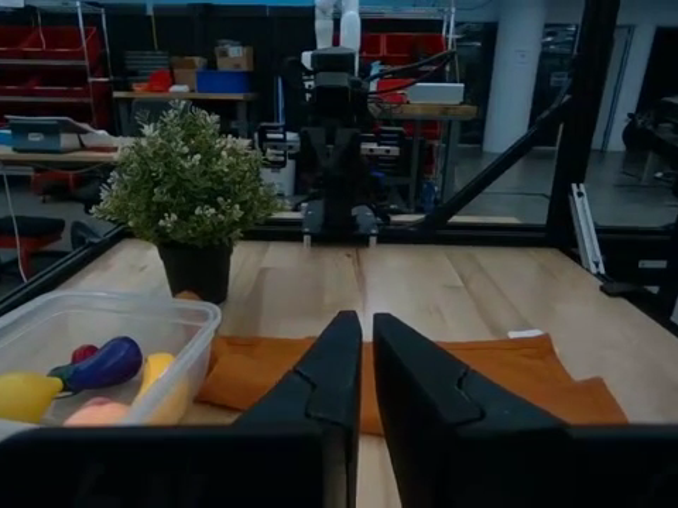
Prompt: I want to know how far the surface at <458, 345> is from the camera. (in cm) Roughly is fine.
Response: Roughly 45 cm.

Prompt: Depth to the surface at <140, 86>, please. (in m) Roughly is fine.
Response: Roughly 4.34 m.

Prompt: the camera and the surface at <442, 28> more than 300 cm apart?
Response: Yes.

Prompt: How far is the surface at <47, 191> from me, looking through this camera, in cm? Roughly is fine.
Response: Roughly 355 cm.

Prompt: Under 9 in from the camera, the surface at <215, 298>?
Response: No.

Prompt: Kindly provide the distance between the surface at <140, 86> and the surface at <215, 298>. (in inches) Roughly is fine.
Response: Roughly 178 in.

